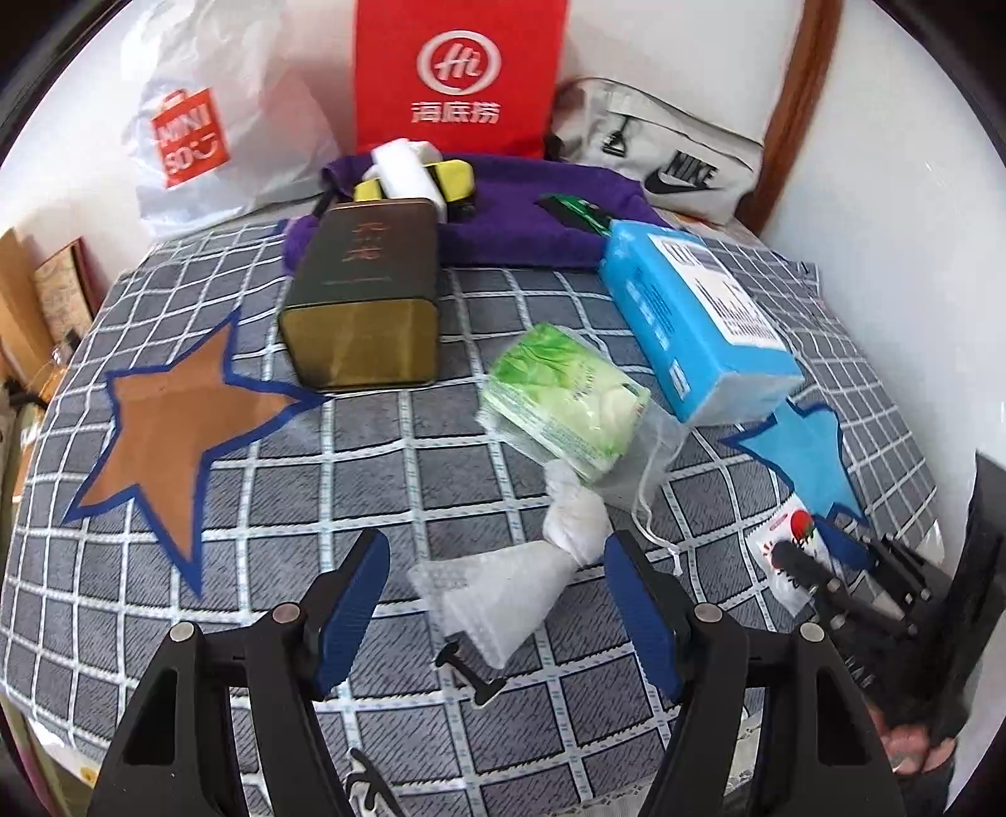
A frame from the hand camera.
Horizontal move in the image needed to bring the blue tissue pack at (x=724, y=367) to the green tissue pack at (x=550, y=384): left.
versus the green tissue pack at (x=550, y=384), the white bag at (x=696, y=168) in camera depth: farther
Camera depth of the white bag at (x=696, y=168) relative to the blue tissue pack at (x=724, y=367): farther.
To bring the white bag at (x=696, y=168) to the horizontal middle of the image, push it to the left.
